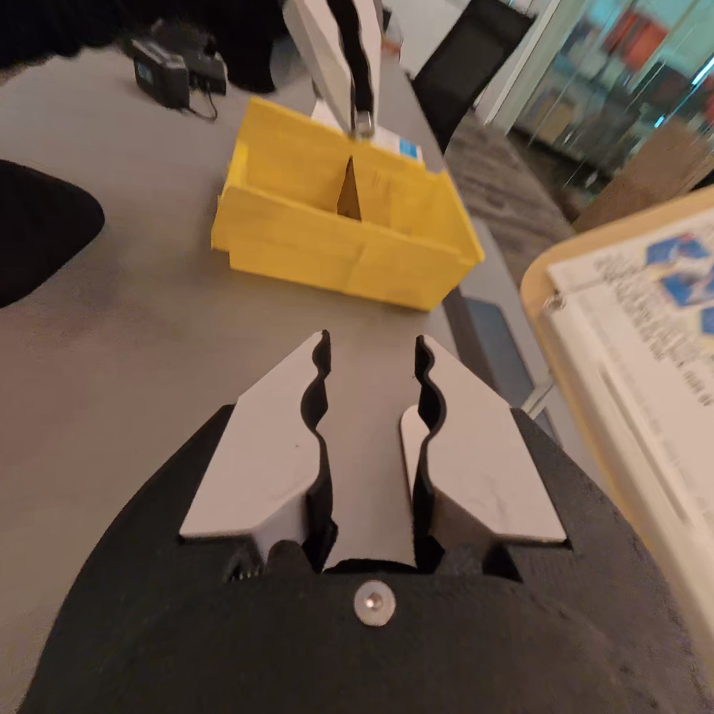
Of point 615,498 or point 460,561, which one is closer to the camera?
point 460,561

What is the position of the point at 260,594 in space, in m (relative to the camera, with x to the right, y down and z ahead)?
(-0.014, 0.036, 0.050)

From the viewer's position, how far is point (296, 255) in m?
0.379

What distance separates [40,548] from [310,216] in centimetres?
31.6

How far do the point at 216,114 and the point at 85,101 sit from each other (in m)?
0.187

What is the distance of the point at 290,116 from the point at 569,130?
5.336m

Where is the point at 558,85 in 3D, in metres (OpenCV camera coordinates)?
(2.448, -3.269, 4.120)

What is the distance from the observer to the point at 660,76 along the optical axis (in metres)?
3.824

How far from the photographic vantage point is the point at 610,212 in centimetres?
279.2

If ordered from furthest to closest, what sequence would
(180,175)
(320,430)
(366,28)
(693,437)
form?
(180,175) → (320,430) → (366,28) → (693,437)

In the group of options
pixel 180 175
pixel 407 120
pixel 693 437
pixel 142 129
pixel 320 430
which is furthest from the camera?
pixel 407 120

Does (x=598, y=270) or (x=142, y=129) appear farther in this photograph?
(x=142, y=129)

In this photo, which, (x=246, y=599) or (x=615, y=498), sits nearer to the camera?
(x=246, y=599)

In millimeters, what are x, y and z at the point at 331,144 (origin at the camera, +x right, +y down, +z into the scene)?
(-33, -286, 475)

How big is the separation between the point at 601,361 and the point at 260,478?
8.59 inches

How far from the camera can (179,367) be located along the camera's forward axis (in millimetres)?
302

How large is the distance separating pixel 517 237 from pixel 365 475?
9.160 feet

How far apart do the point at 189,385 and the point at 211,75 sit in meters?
0.659

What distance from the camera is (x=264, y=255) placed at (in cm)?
37.8

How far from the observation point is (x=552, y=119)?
4.217 metres

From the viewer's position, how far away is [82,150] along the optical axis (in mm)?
429

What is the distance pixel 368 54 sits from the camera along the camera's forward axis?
21.7cm

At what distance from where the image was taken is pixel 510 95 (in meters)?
4.307
